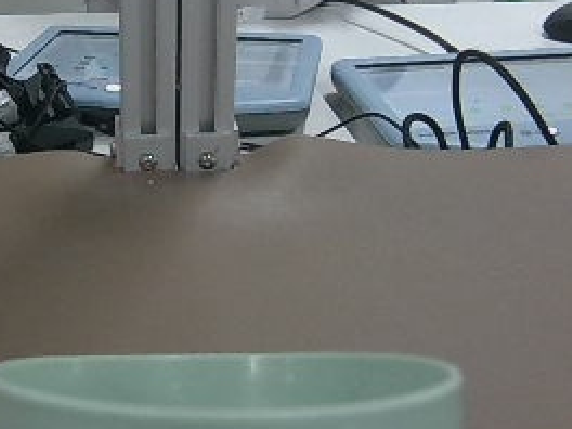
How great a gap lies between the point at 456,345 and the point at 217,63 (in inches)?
7.94

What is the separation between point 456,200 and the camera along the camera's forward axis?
54.9 centimetres

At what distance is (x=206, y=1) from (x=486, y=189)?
0.181 m

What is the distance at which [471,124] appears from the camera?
841 millimetres

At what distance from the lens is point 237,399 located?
199mm

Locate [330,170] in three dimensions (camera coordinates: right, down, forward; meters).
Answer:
(0.024, -0.025, 0.565)

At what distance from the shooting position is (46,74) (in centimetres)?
80.3

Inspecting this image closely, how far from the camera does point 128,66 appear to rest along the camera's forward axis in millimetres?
532

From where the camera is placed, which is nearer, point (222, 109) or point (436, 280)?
point (436, 280)

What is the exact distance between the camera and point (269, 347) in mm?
416

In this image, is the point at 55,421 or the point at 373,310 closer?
the point at 55,421

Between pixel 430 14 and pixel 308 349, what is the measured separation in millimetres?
886

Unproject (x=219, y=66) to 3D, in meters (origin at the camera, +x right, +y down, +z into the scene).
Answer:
(-0.035, -0.079, 0.537)

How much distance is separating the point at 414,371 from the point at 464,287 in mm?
228

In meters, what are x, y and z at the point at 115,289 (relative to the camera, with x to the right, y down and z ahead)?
(-0.076, 0.034, 0.448)

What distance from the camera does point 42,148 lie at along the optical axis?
0.769 m

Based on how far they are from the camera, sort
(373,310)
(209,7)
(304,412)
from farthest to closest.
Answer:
(209,7) → (373,310) → (304,412)

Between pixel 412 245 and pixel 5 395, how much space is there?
38.7 cm

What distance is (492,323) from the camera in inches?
17.44

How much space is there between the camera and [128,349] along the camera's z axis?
1.337 ft

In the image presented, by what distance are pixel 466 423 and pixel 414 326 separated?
0.063 m

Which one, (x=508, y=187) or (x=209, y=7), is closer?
(x=209, y=7)

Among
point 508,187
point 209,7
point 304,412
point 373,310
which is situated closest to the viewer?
point 304,412
